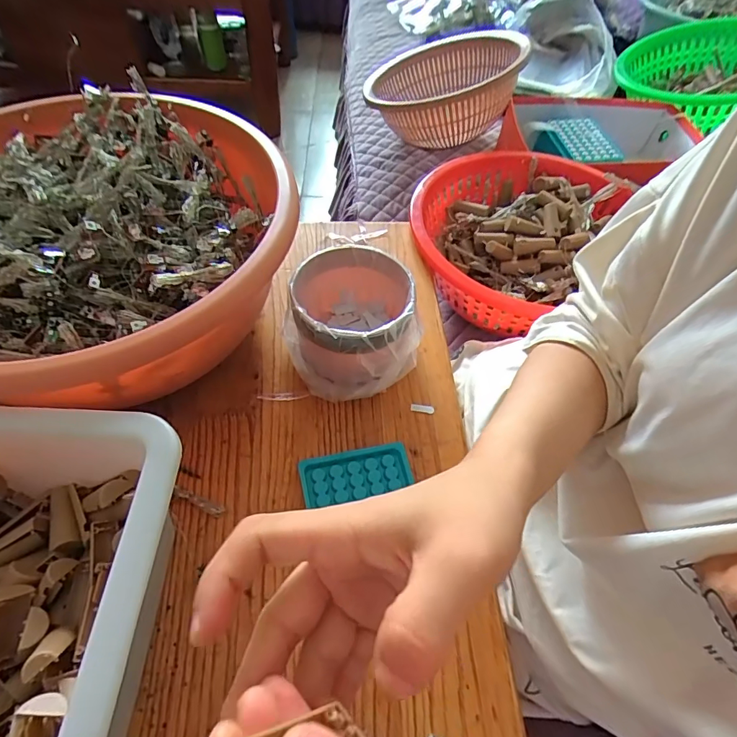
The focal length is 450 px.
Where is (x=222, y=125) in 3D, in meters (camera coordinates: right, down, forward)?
(-0.148, -0.246, 0.458)

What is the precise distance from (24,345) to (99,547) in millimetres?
185

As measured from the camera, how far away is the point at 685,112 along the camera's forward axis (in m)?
0.82

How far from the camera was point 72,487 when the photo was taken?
0.31 m

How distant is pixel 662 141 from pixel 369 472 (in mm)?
875

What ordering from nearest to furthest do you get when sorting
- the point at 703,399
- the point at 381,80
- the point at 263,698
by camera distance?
the point at 263,698
the point at 703,399
the point at 381,80

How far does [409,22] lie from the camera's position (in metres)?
1.30

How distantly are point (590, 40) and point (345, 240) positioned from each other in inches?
41.18

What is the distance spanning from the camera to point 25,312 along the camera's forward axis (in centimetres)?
36.9

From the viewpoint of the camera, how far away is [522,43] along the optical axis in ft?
2.47

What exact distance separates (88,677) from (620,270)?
0.36 meters

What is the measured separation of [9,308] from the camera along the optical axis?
1.216ft

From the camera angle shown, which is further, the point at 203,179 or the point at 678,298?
the point at 203,179

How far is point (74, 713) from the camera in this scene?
20.7cm

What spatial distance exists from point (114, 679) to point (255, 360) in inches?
11.49

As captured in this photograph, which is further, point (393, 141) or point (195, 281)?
point (393, 141)

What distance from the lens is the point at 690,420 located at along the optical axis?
22.6 cm

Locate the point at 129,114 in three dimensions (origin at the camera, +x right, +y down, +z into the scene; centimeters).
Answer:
(-23.6, -25.1, 44.6)

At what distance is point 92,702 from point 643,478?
31.0cm

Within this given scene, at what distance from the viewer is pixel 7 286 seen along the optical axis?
359 millimetres

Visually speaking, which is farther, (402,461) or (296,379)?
(296,379)

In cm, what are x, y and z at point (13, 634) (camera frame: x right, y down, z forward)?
(-21.5, 16.2, 27.5)

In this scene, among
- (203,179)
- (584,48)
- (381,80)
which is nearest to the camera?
(203,179)
